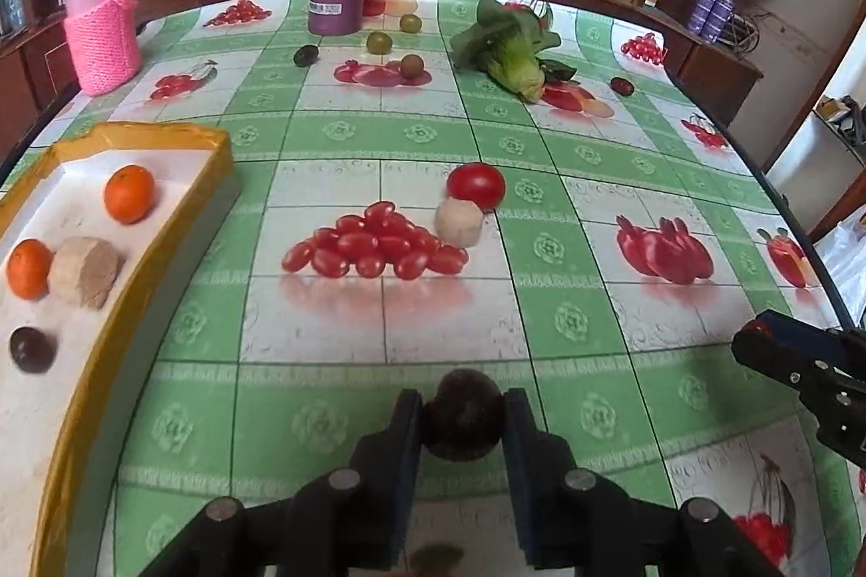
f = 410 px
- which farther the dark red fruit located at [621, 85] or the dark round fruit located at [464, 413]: the dark red fruit
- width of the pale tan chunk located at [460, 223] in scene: 26 millimeters
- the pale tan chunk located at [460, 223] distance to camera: 208 millimeters
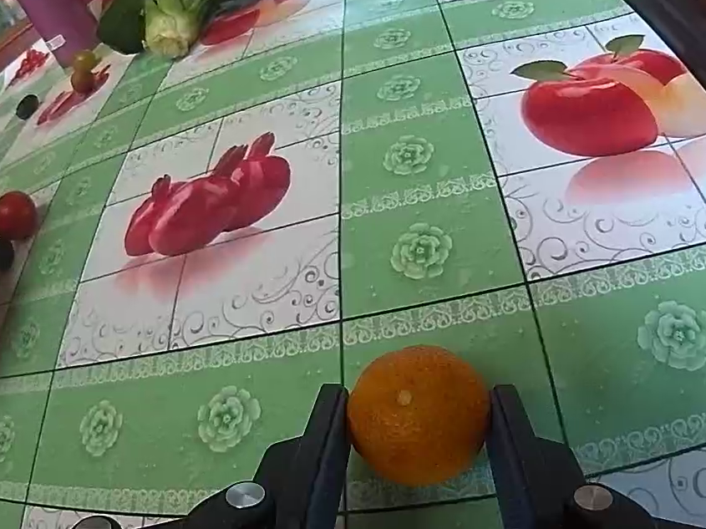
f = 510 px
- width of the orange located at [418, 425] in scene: 31 millimeters
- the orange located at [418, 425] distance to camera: 103 millimeters
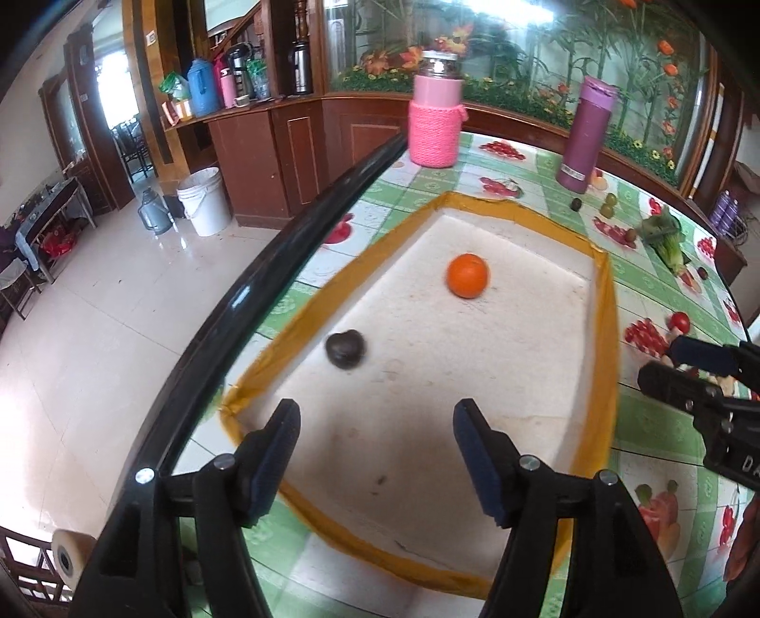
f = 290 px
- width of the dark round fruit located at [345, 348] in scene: 27 millimeters
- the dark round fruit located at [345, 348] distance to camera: 180 millimeters
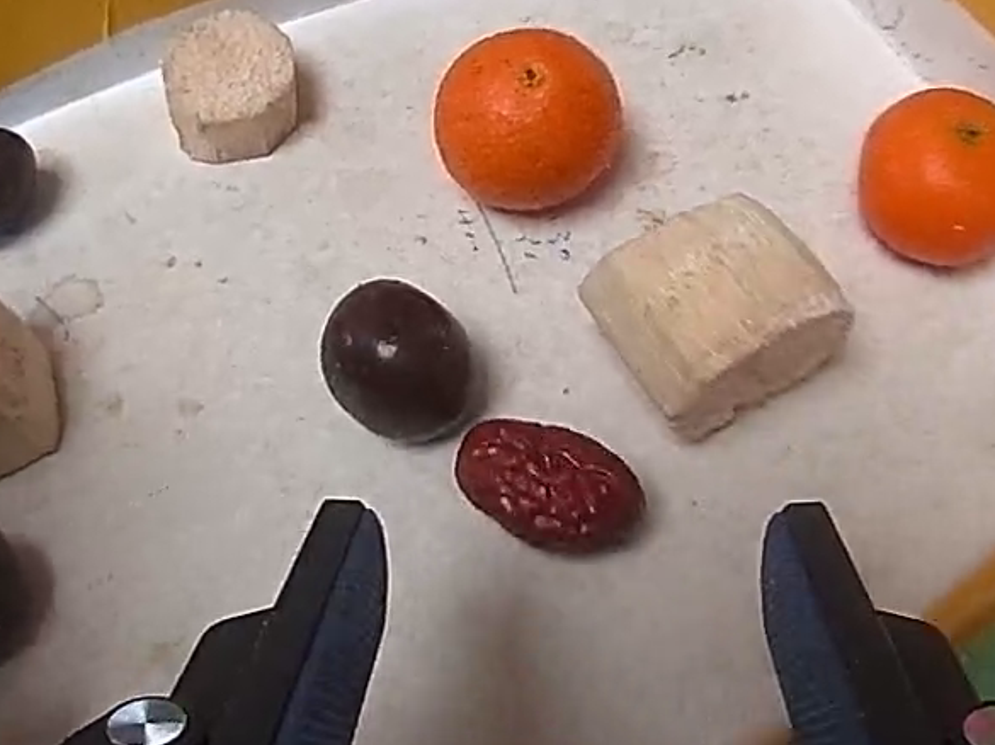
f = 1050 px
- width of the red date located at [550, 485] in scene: 20 millimeters
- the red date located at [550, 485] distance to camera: 160 millimeters
